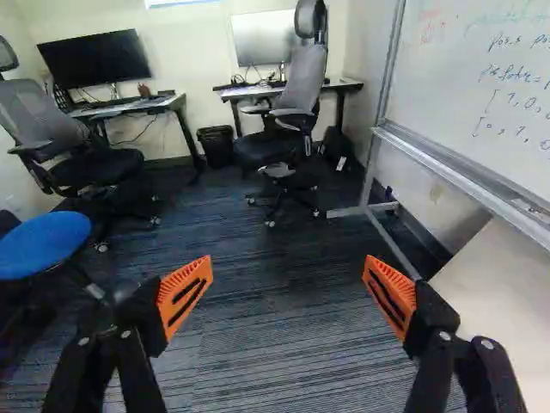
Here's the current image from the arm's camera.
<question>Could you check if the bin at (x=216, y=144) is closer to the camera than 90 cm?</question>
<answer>nope</answer>
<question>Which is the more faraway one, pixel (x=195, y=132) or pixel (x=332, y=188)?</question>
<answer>pixel (x=195, y=132)</answer>
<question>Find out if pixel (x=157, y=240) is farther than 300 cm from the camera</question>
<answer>nope</answer>
